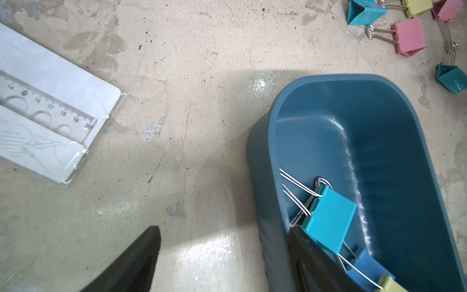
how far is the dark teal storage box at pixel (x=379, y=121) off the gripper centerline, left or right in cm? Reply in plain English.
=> The horizontal offset in the image from the tool tip to the dark teal storage box at pixel (x=379, y=121) is 15.7 cm right.
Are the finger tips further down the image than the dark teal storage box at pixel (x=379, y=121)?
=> Yes.
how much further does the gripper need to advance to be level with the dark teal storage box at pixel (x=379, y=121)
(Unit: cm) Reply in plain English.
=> Along where the gripper points, the separation between its tips and the dark teal storage box at pixel (x=379, y=121) is 9.8 cm.
